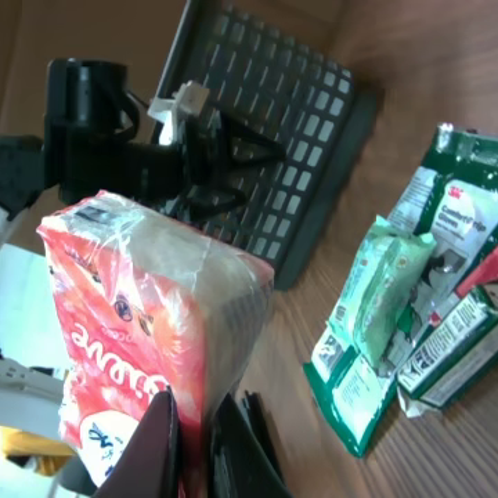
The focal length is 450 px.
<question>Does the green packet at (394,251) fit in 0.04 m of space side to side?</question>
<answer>no</answer>
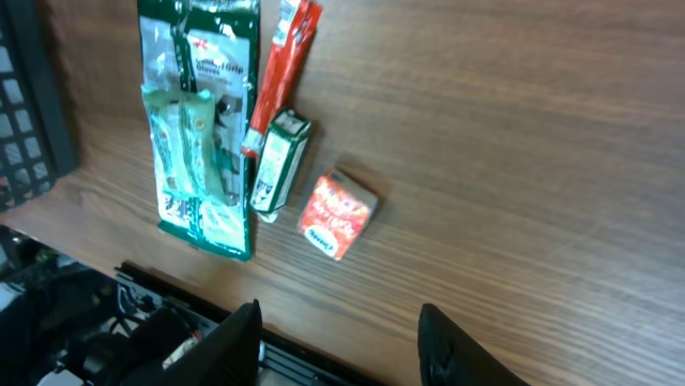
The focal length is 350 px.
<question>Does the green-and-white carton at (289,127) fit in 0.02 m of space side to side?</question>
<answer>no</answer>
